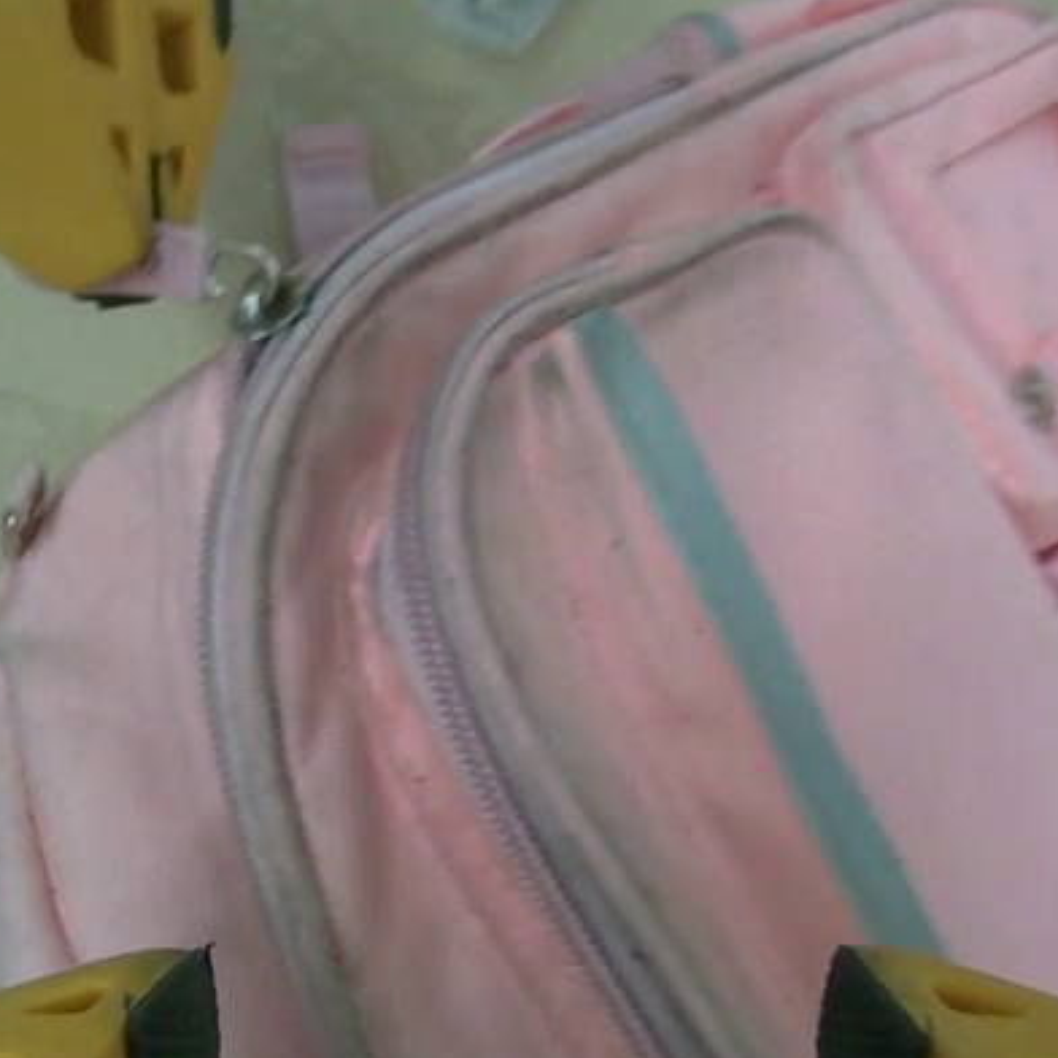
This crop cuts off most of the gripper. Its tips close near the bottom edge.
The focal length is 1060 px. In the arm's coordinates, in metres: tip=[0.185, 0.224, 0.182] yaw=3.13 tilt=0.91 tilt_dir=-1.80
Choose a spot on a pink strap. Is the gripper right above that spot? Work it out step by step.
Pink strap: at (330, 182)
Where the gripper would land: (391, 1052)
Offset right in the picture ≈ -0.021 m
Offset up in the picture ≈ 0.254 m
Picture right, in the arm's axes = (cos(yaw), sin(yaw)) = (cos(3.13), sin(3.13)) = (-1.000, 0.012)
Picture up, in the arm's axes = (-sin(yaw), cos(yaw)) = (-0.012, -1.000)
Move = offset right × picture right + offset up × picture up = -0.021 × (-1.000, 0.012) + 0.254 × (-0.012, -1.000) = (0.018, -0.254) m
New position = tip + move = (0.185, 0.224) + (0.018, -0.254) = (0.203, -0.030) m
Length of the move = √(0.018² + (-0.254)²) = 0.255 m
Lined up (within 0.02 m)? 0.255 ≥ 0.02, so no
